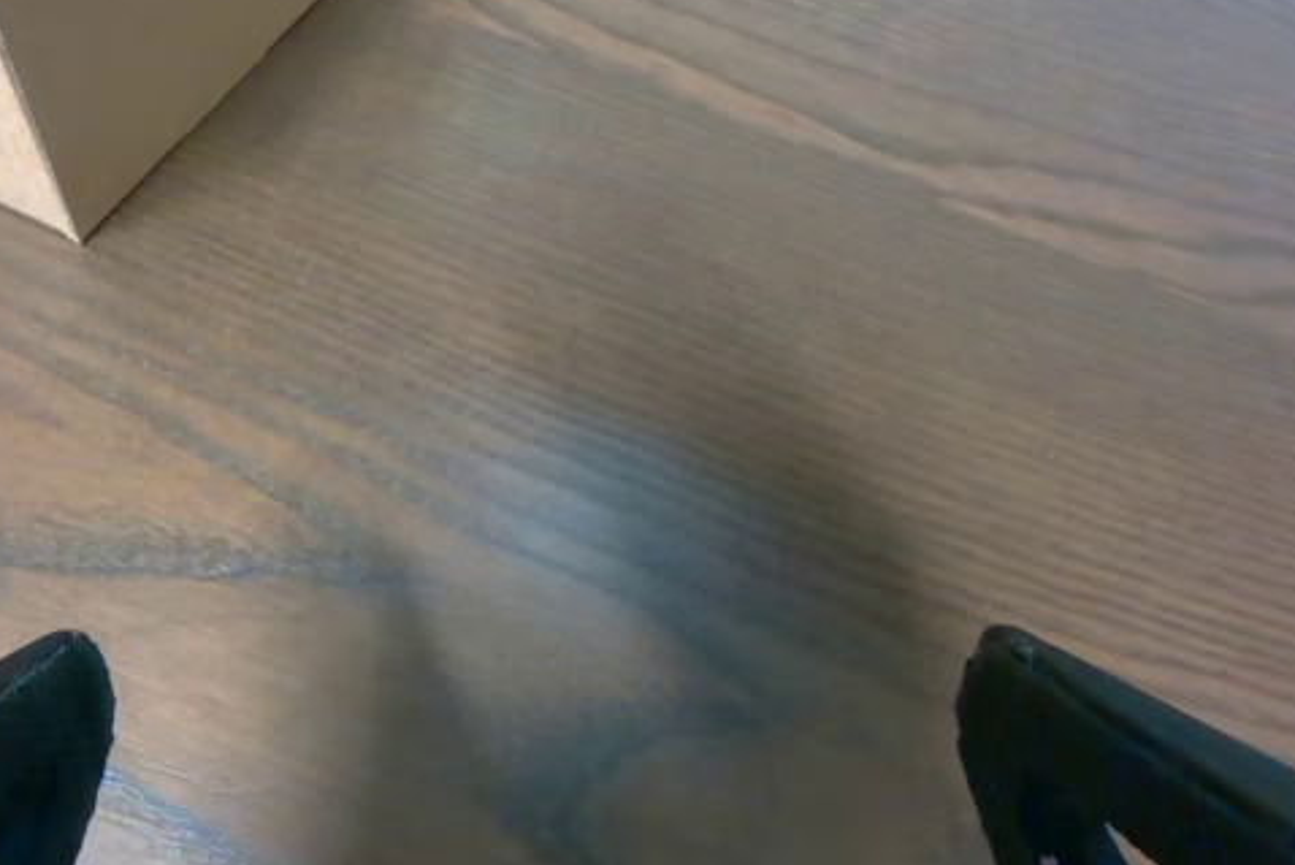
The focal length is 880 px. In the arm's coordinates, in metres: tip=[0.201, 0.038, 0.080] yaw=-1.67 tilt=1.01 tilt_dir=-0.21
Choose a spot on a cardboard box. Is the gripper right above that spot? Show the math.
Cardboard box: pixel (12, 31)
Going straight down, the gripper lands at: (447, 811)
Gap right in the picture ≈ -0.099 m
Gap up in the picture ≈ 0.129 m
Picture right, in the arm's axes = (cos(yaw), sin(yaw)) = (cos(-1.67), sin(-1.67)) = (-0.099, -0.995)
Picture up, in the arm's axes = (-sin(yaw), cos(yaw)) = (0.995, -0.099)
Move = gap right · picture right + gap up · picture up = -0.099 · (-0.099, -0.995) + 0.129 · (0.995, -0.099) = (0.138, 0.086) m
Goal = tip + move = (0.201, 0.038) + (0.138, 0.086) = (0.339, 0.124) m
Distance to move = √(0.138² + 0.086²) = 0.163 m
Lined up (within 0.02 m)? 0.163 ≥ 0.02, so no
